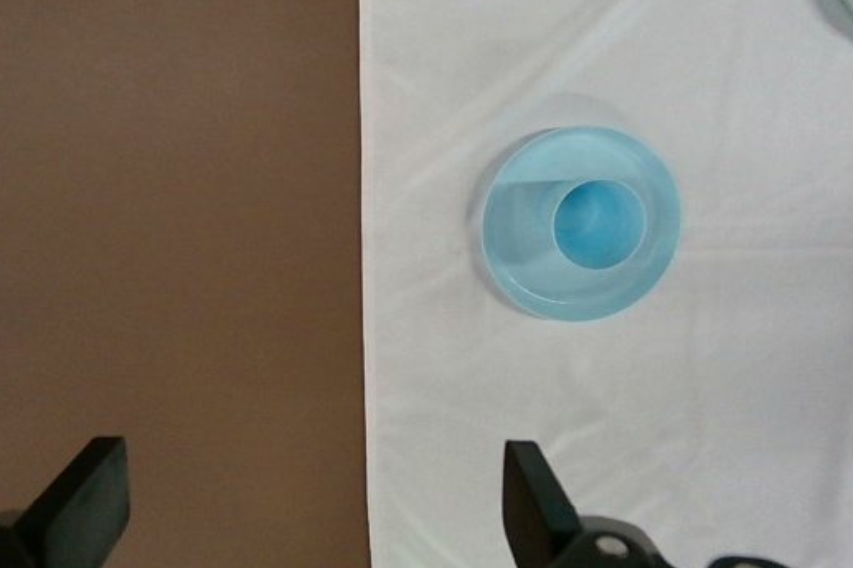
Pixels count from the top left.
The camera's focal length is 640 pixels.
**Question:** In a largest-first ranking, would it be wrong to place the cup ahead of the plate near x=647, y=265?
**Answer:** Yes.

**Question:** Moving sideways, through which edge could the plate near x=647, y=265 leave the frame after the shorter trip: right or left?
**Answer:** Right.

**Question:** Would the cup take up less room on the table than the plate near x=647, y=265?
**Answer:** Yes.

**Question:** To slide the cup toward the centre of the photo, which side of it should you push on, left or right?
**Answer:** Right.

